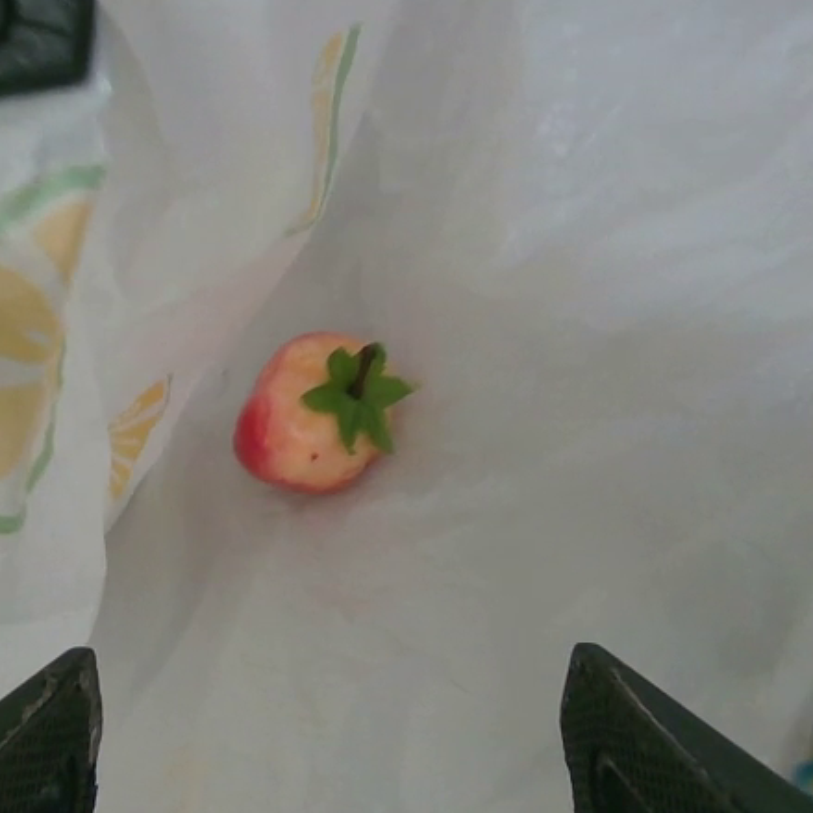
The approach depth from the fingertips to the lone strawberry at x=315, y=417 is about 7in.
